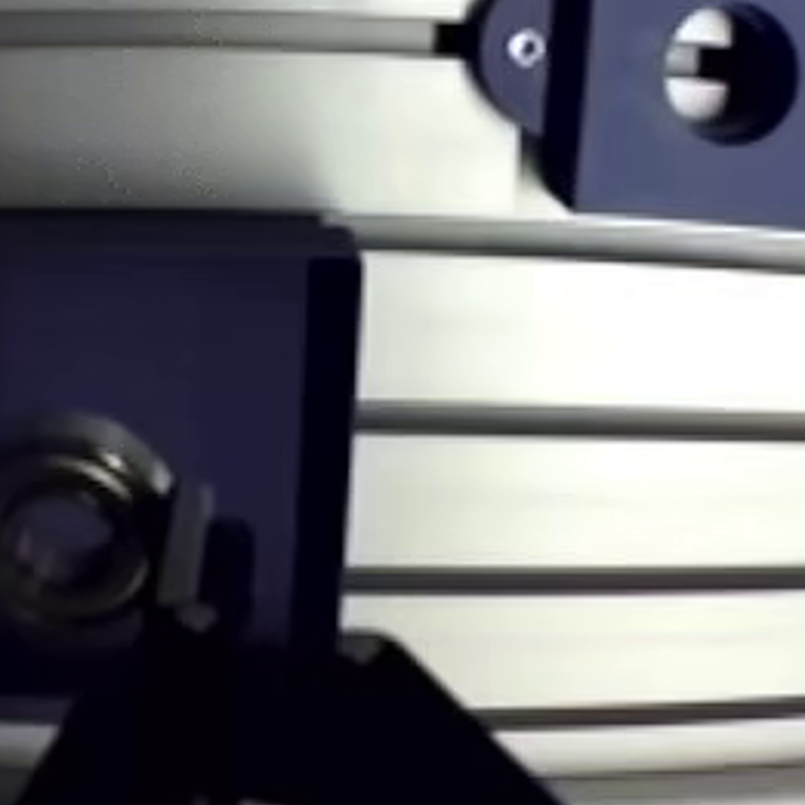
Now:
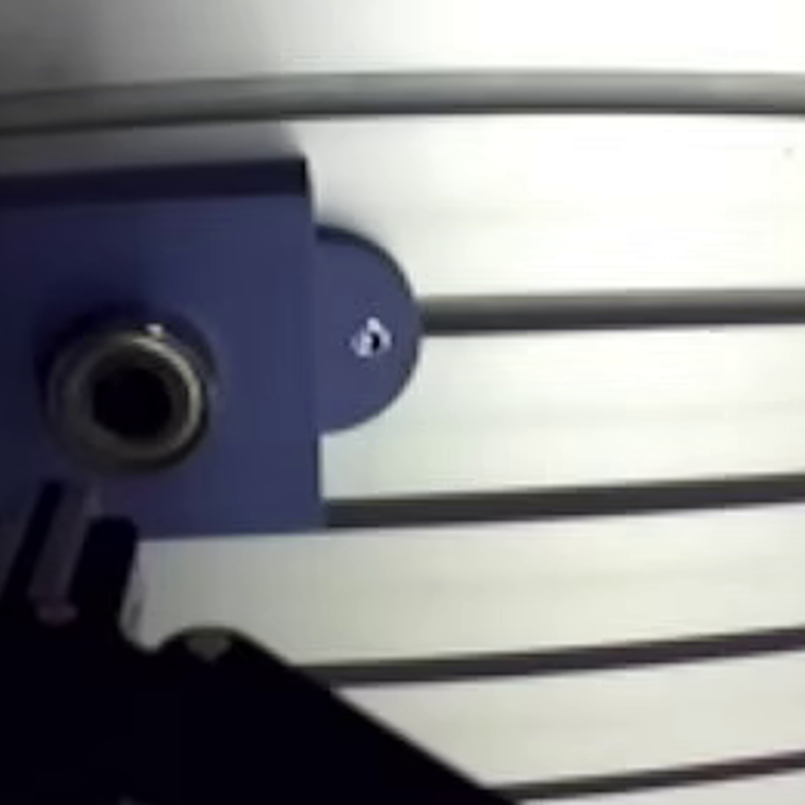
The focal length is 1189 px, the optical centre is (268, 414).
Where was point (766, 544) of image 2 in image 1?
out of view
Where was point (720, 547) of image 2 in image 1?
out of view
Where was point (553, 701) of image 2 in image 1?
out of view
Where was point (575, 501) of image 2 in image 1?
out of view
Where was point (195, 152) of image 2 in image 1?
out of view
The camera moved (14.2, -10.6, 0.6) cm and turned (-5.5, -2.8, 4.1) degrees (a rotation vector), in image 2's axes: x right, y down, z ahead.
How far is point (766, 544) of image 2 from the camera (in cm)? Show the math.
Same point in image 1: out of view, so can't triangulate
Depth: about 28.7 cm
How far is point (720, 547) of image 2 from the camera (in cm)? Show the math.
Same point in image 1: out of view, so can't triangulate
Depth: about 28.7 cm
